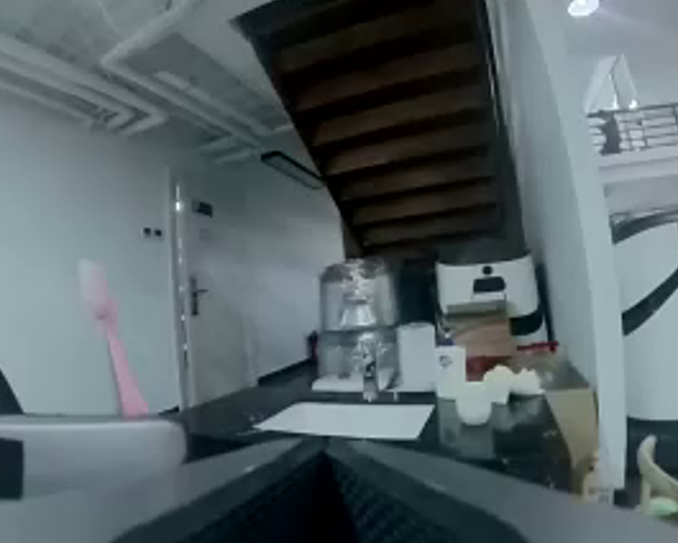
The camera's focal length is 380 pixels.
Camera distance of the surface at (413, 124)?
Looks like 2.275 metres.
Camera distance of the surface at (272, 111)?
Looks like 3.107 metres.
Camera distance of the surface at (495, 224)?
Looks like 2.821 metres.
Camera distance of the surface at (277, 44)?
Looks like 2.032 metres.
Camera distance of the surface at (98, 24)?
Looks like 1.777 metres.
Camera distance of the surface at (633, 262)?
Looks like 1.275 metres.
